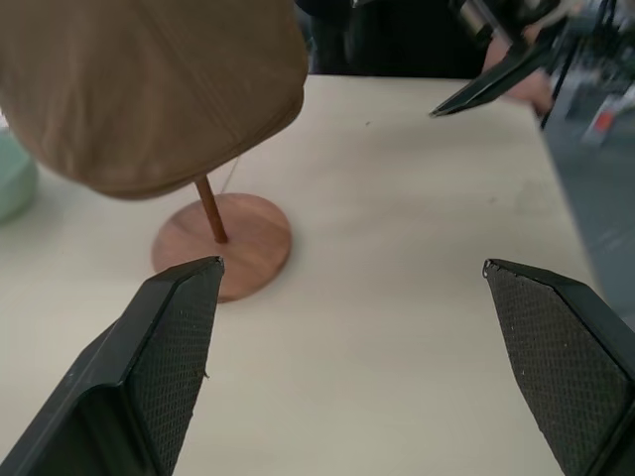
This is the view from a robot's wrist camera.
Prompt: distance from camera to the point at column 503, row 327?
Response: 9.4 centimetres

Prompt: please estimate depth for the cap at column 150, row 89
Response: 20.2 centimetres

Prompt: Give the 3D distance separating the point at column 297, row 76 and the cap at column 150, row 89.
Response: 8.4 centimetres

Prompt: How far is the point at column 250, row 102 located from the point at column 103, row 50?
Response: 7.6 centimetres

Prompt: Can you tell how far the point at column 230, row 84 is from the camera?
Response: 21.1 centimetres

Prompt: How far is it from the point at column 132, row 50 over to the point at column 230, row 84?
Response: 5.0 centimetres

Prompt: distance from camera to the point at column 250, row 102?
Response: 21.5 centimetres

